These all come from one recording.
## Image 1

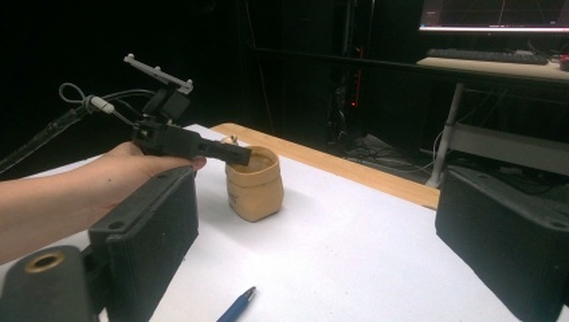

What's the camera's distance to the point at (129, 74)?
About 1.082 m.
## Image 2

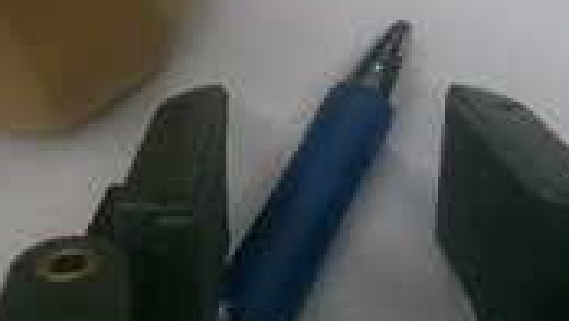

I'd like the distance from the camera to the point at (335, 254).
Its depth is about 0.108 m.
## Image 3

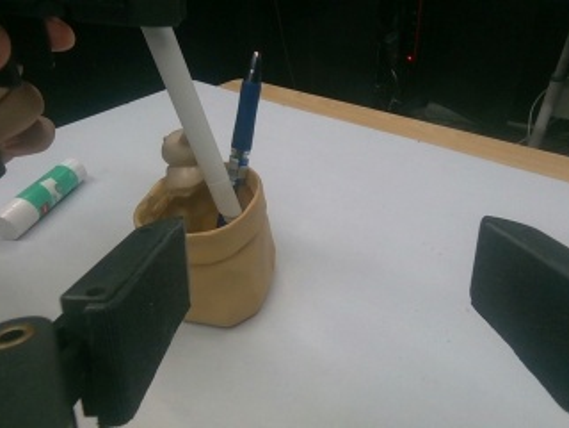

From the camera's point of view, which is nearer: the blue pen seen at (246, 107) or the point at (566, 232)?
The blue pen seen at (246, 107) is in front.
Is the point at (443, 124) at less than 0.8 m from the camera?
no
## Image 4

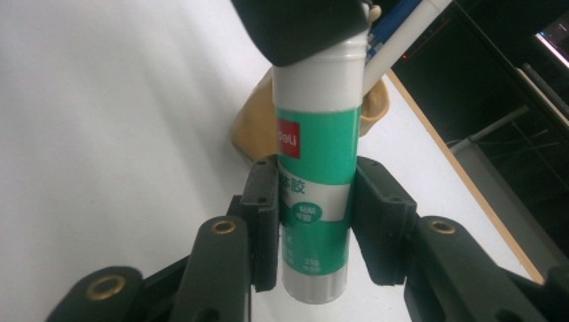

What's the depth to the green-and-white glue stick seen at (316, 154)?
0.081 m, roughly.
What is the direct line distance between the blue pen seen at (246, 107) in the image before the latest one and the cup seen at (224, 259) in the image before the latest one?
Straight line: 0.085 m.
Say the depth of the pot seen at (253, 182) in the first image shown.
About 0.357 m.
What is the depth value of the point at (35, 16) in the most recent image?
Around 0.161 m.
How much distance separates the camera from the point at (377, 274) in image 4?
Approximately 0.076 m.
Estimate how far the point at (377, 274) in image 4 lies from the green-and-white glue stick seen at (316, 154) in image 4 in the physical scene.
Around 0.035 m.
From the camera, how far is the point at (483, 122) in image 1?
Estimated at 1.718 m.
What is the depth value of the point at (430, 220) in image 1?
0.392 m or so.
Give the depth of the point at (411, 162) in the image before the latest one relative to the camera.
Depth: 0.389 m.
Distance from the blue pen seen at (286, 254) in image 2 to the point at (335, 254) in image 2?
Just about 0.010 m.
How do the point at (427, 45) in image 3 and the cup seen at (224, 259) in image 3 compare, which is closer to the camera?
The cup seen at (224, 259) in image 3 is nearer.
